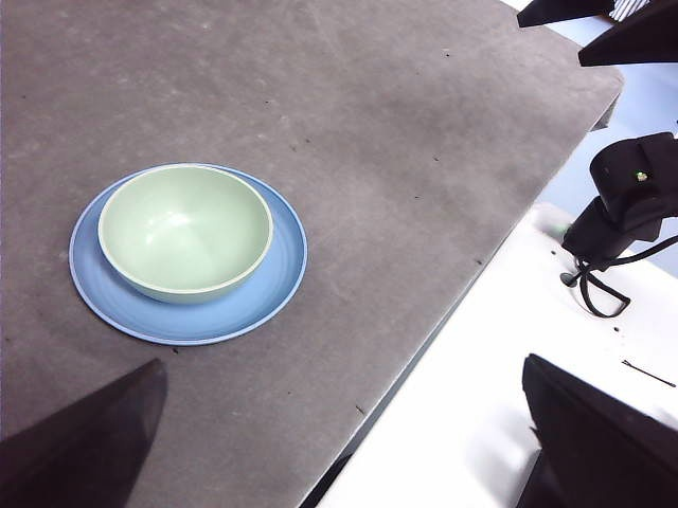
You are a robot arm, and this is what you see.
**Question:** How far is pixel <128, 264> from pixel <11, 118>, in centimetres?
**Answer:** Close to 24.3 cm.

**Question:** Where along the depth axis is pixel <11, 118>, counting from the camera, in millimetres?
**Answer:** Its depth is about 505 mm.

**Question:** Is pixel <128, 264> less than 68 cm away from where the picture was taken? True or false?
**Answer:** true

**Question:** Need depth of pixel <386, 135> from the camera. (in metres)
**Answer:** It's roughly 0.622 m from the lens.

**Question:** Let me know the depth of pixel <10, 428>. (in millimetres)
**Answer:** Roughly 336 mm.

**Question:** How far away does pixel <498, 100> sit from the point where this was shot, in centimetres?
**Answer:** The depth is 73.2 cm.

